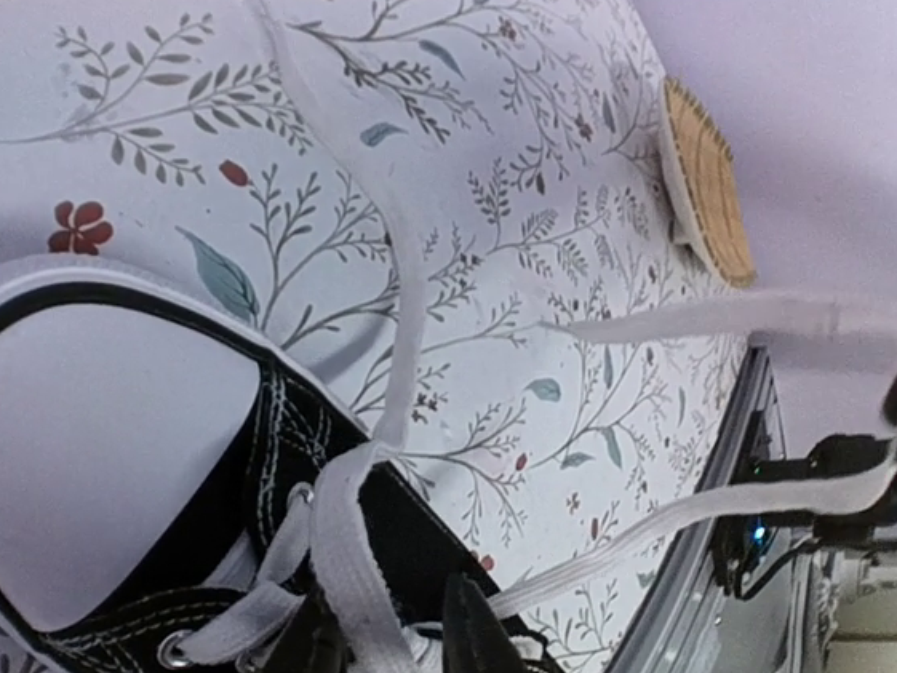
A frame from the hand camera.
Q1. What's the planar correction from the current tool axis to the shoe at pixel <119, 453>?
A1. Roughly 46 millimetres to the left and 33 millimetres up.

